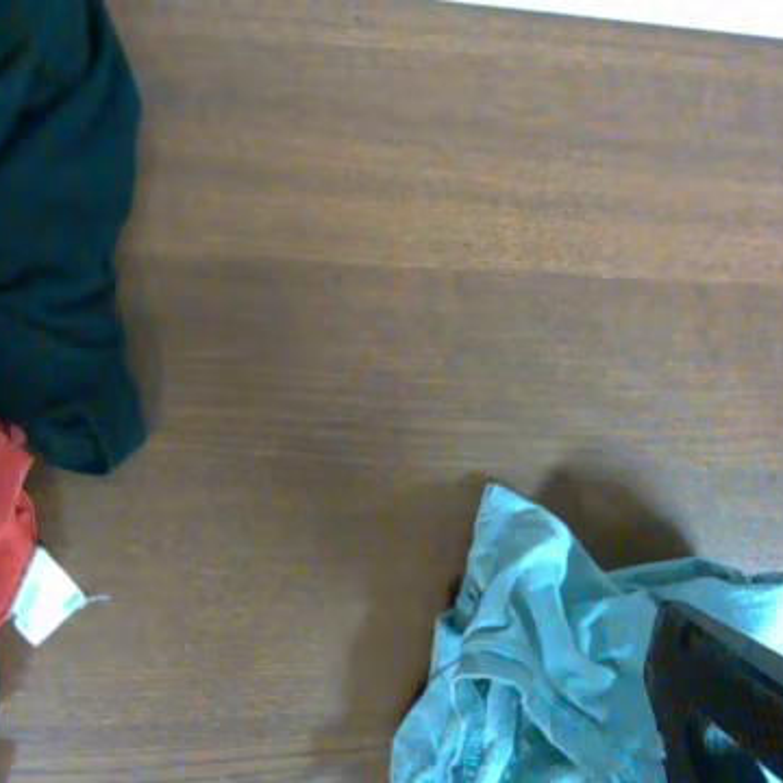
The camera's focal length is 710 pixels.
If a crop mistakenly cut the part of the cloth at pixel (533, 710) out of the photo, which half was kept, right or left? Return JSON. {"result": "left"}
If the camera swivels sideways, in which direction, right or left, does the cloth at pixel (533, 710) get centred before it is lost? Return JSON. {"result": "right"}
